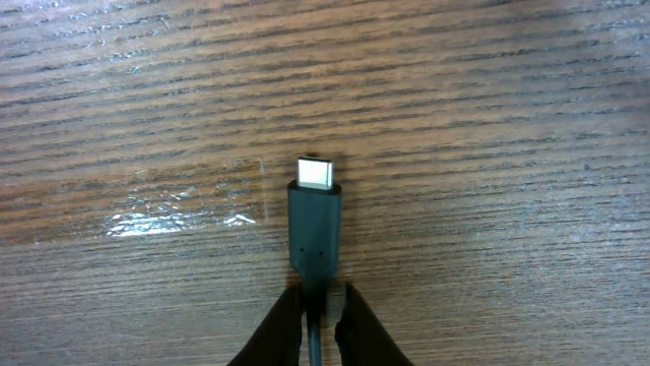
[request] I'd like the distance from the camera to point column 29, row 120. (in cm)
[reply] 7.2 cm.
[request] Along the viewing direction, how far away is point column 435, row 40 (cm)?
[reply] 6.3 cm.
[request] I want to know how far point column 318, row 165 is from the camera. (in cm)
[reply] 7.2 cm.
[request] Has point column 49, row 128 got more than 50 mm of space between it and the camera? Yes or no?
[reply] Yes.
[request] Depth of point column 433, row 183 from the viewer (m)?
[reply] 0.077 m.
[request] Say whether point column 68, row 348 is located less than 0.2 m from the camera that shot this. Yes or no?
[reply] Yes.
